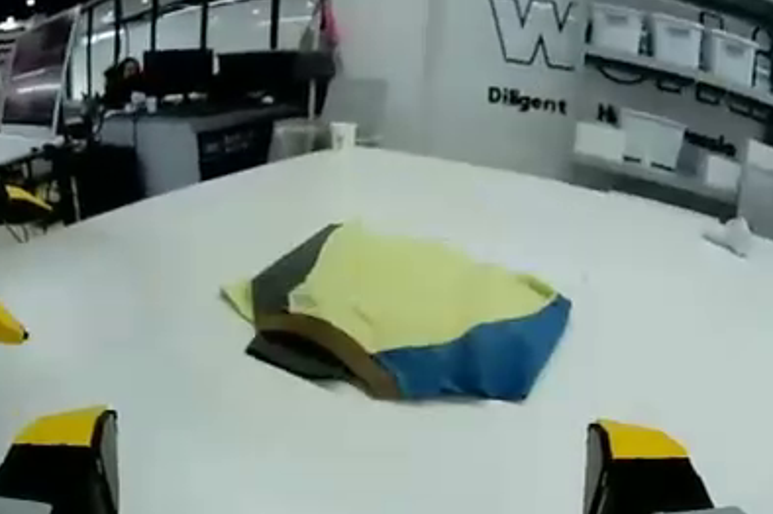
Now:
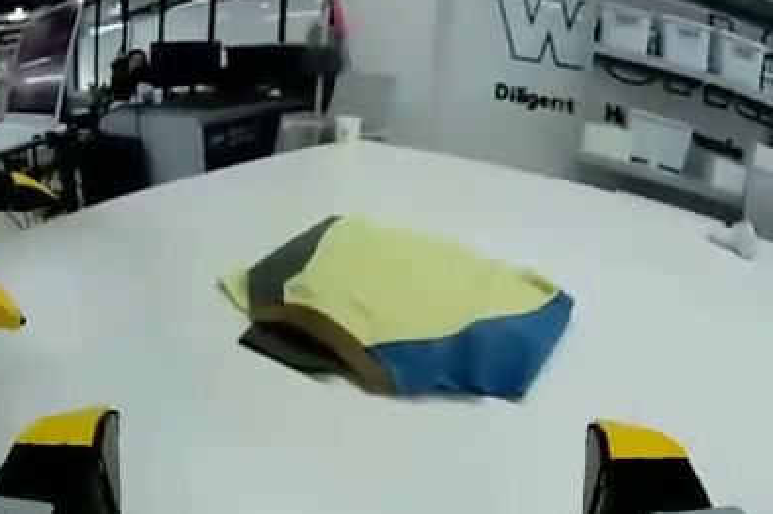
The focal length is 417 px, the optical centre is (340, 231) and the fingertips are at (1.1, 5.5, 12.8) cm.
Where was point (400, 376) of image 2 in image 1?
[405, 381]
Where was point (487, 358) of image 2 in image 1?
[489, 361]
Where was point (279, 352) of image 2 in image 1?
[285, 360]
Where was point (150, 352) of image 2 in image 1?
[155, 363]
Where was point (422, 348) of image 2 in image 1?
[426, 353]
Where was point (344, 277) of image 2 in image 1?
[346, 285]
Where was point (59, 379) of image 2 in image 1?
[64, 390]
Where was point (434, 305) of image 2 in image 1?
[435, 310]
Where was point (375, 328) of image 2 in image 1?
[378, 335]
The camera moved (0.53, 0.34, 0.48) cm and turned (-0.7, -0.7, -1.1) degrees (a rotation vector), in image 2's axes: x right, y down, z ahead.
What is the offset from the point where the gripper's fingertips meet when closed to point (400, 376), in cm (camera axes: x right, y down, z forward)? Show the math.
In image 1: (405, 381)
Lens distortion: small
Corrected for the turn = (405, 381) rotated by (0.7, 0.7, 1.1) degrees = (407, 377)
Disparity in x = 407 - 400 = 7 px, too small to triangulate
Depth ~ 28.9 cm
Right of the camera ~ 4.4 cm
Down from the camera ~ 10.5 cm
Offset = (right, down, depth) - fingertips = (4.4, 10.5, 28.9) - (1.1, 5.5, 12.8) = (3.3, 5.0, 16.1) cm
Would the fingertips close on that exact spot? no
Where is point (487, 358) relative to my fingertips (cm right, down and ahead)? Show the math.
In image 1: (489, 361)
Lens distortion: too large to triangulate
Depth ~ 29.6 cm
Right of the camera ~ 11.3 cm
Down from the camera ~ 9.7 cm
Offset = (right, down, depth) - fingertips = (11.3, 9.7, 29.6) - (1.1, 5.5, 12.8) = (10.2, 4.2, 16.8) cm
Would the fingertips close on that exact spot? no
